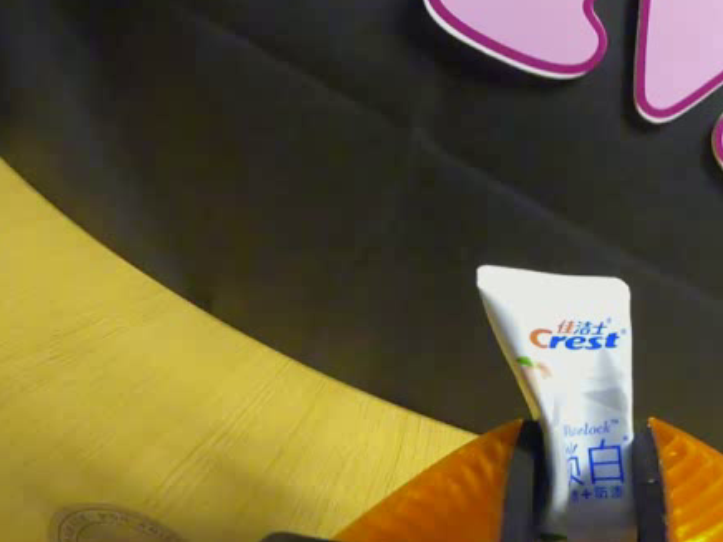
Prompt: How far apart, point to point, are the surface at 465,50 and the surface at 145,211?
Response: Approximately 31.8 centimetres.

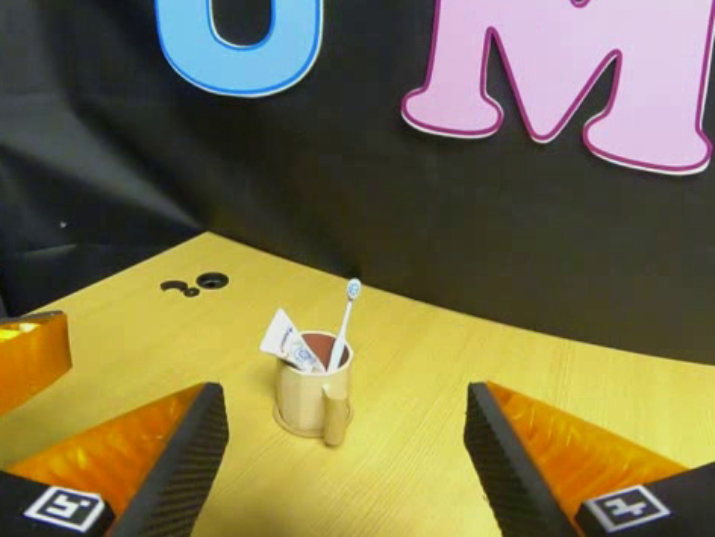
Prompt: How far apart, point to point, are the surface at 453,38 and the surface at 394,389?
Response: Approximately 49.1 centimetres.

